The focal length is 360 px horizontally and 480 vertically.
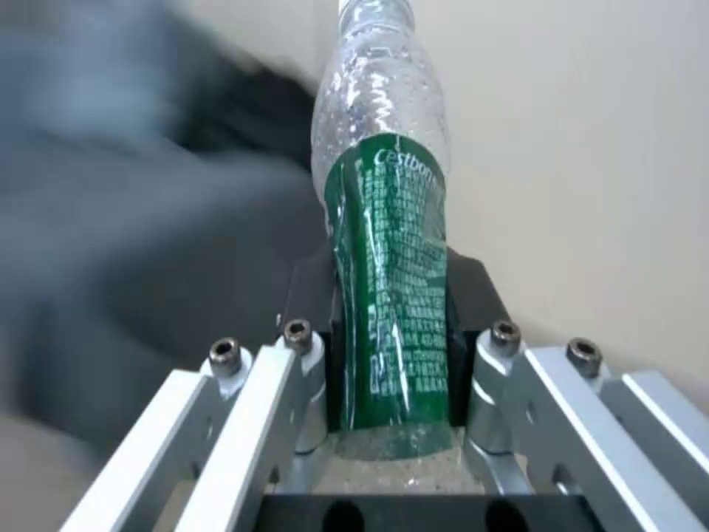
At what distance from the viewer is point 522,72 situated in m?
0.69

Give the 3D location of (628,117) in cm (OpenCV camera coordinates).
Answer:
(47.0, -19.7, 61.7)

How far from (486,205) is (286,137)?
17.63 inches

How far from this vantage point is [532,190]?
735 mm

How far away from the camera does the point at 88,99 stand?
0.94 metres

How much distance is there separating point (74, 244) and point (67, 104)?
28.03 inches

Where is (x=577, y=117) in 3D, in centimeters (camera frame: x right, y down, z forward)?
(40.7, -20.9, 65.8)

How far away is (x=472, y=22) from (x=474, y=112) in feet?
0.43

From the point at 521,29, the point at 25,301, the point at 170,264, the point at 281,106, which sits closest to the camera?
the point at 25,301

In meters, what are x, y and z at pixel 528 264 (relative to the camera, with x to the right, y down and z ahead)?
(0.370, -0.008, 0.777)

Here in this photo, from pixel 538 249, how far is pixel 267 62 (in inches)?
30.77

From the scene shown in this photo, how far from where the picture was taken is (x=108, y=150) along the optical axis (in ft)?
2.12

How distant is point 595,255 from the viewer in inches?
27.50

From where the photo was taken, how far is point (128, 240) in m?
0.50

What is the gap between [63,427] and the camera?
49.8 centimetres

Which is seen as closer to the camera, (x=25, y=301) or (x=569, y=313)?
(x=25, y=301)

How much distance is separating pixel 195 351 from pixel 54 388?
0.728 ft

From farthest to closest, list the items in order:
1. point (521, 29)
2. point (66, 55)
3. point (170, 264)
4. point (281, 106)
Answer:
point (66, 55), point (281, 106), point (521, 29), point (170, 264)

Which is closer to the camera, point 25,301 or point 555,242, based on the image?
point 25,301

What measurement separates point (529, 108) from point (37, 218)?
0.80 meters

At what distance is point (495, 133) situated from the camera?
0.75 m

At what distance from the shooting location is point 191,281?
592mm
